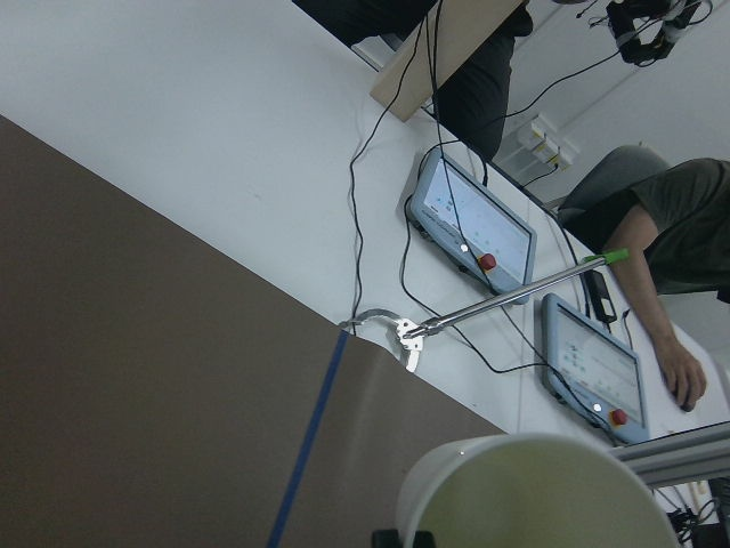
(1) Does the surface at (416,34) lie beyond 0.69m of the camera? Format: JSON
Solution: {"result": true}
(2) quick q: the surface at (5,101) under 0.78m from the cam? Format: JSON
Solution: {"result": true}
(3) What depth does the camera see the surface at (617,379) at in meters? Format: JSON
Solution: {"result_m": 1.071}
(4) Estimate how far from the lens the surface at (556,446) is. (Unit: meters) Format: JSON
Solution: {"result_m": 0.214}
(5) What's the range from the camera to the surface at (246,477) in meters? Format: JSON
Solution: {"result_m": 0.462}
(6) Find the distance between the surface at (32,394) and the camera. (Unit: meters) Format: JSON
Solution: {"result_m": 0.394}
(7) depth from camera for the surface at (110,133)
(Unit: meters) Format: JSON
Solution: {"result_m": 0.659}
